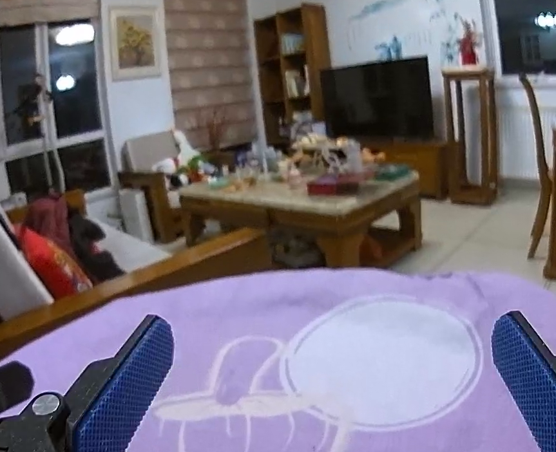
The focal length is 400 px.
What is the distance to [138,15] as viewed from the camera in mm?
3501

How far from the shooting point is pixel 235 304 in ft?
1.37

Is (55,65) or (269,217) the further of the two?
(55,65)

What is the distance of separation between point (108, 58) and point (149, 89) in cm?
54.8

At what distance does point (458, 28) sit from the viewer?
10.356 ft

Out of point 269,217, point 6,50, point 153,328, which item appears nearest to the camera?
point 153,328

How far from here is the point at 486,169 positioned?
303.9cm

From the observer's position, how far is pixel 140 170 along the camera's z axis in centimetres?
340.2

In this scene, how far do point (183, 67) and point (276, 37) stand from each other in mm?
1196

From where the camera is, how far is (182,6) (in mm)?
3804

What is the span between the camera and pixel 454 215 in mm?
2893

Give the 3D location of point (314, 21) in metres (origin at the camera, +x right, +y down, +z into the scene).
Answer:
(0.353, -2.284, 4.049)

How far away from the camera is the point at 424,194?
339.3 centimetres

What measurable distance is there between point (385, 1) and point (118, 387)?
4.39 m

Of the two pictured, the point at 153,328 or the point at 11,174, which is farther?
the point at 11,174

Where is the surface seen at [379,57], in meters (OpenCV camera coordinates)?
(1.032, -1.779, 3.852)

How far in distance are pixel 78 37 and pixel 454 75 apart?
3439mm

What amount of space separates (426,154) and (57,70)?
3471 mm

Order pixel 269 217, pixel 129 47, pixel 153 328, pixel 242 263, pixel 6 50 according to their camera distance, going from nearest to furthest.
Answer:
pixel 153 328, pixel 242 263, pixel 269 217, pixel 6 50, pixel 129 47

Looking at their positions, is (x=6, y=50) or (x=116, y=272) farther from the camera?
(x=6, y=50)

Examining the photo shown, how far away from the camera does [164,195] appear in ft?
10.06

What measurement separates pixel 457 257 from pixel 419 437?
86.06 inches

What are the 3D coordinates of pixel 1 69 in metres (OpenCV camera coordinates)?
(-2.535, -1.350, 2.751)
